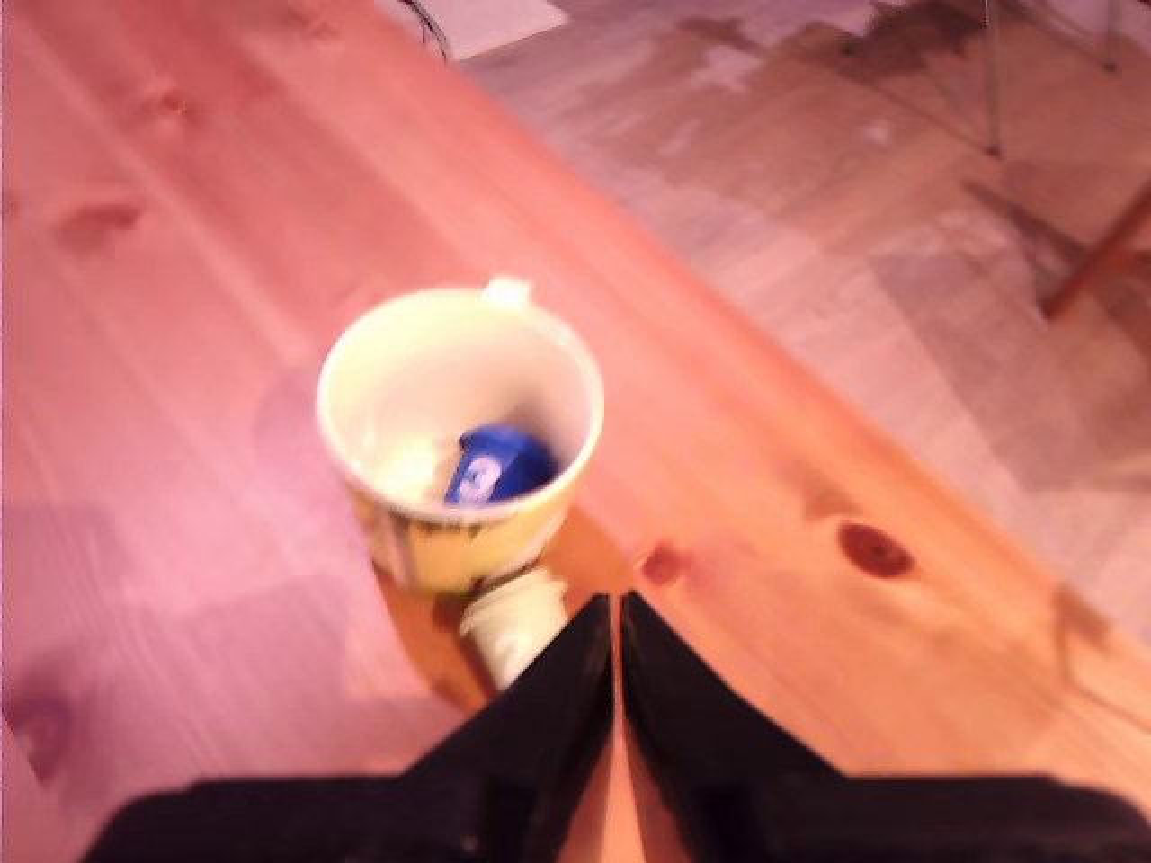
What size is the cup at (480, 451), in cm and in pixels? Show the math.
Actual span: about 9.2 cm
Edges: (413, 293), (528, 564)
Apparent span = sqrt((528 - 413)^2 + (564 - 293)^2) = 294 px
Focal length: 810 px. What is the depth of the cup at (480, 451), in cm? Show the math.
Distance from the camera = focal length * actual span / apparent span = 810 * 9.2 / 294 = 25.3 cm
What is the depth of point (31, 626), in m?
0.259
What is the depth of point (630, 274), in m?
0.378
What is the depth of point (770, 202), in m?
1.535
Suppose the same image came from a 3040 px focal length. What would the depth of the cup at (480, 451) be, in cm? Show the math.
Distance from the camera = focal length * actual span / apparent span = 3040 * 9.2 / 294 = 95.1 cm
